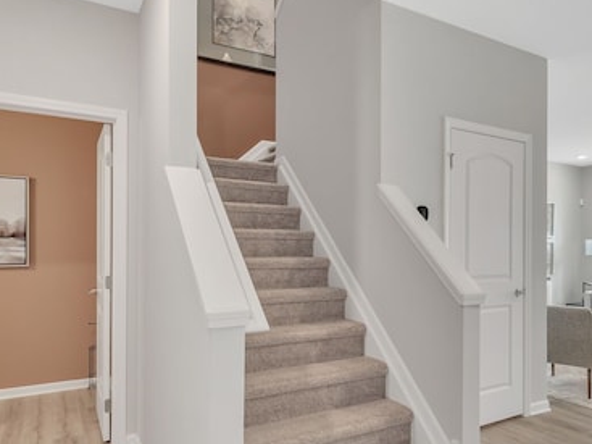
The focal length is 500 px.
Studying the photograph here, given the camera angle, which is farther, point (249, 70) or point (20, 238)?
point (249, 70)

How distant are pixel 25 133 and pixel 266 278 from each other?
105 inches

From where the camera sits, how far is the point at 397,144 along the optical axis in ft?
9.74

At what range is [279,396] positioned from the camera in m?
2.40

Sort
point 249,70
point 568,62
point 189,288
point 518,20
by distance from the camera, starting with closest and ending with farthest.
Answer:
point 189,288, point 518,20, point 568,62, point 249,70

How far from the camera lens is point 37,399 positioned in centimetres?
426

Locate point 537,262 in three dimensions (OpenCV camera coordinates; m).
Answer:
(1.81, 0.30, 3.50)

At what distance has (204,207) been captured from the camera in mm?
2174

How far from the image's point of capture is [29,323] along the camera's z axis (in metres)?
4.44

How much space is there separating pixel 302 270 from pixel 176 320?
1.20 metres

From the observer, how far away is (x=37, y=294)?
4485mm

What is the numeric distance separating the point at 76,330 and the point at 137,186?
196 centimetres

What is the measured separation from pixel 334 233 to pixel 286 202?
742 millimetres

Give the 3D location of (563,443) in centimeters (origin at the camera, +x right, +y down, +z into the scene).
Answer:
(170, 140, 287)

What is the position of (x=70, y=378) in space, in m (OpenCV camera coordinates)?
(-1.93, 1.37, 4.53)

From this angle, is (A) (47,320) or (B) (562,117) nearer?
(A) (47,320)

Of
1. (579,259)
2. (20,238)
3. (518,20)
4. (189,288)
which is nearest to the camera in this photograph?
(189,288)

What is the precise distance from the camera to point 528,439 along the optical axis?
9.66 ft

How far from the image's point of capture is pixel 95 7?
130 inches

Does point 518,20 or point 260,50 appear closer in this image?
point 518,20

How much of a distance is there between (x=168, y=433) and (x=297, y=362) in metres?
0.74

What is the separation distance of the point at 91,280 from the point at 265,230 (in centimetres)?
205

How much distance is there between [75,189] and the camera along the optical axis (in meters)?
4.65
